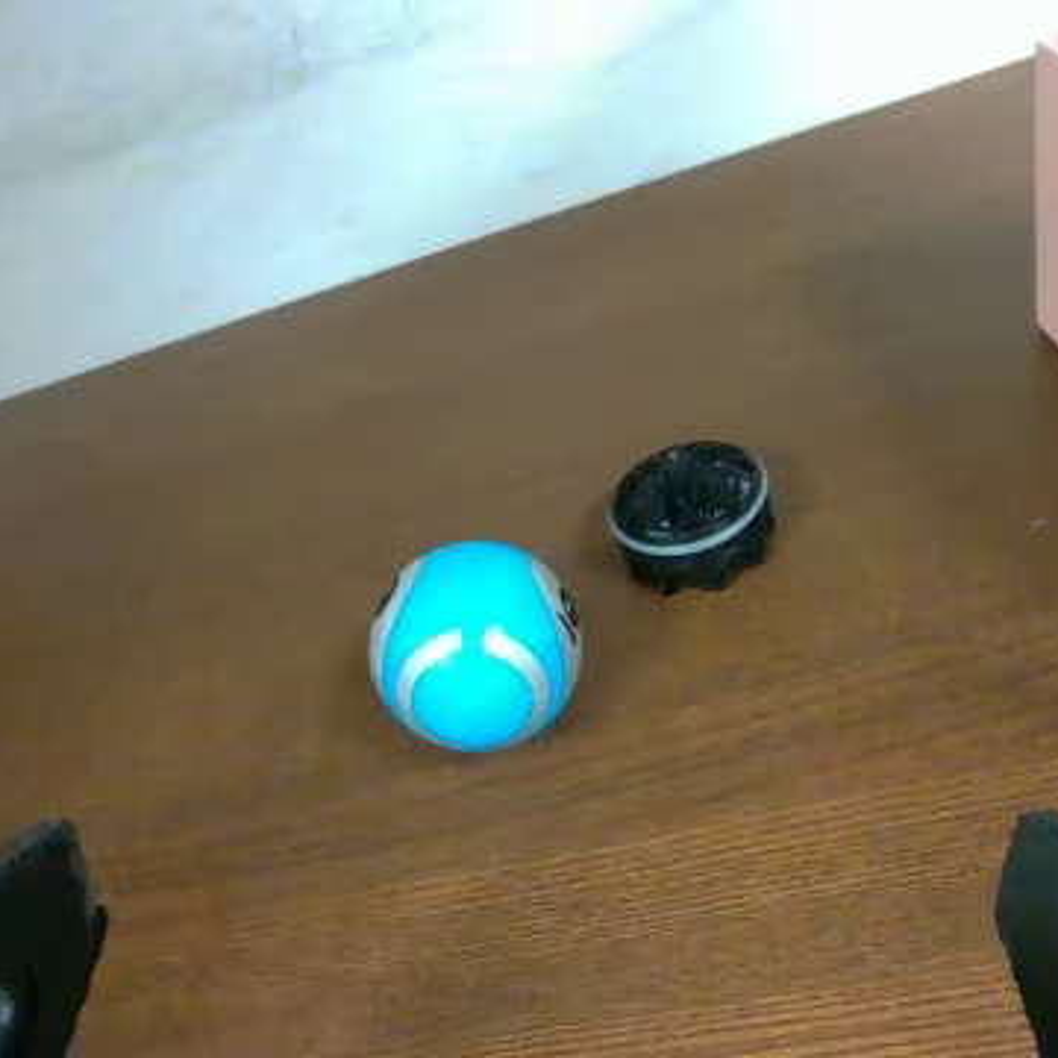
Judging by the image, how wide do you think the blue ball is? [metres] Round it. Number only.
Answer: 0.06
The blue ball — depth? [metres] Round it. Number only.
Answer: 0.25
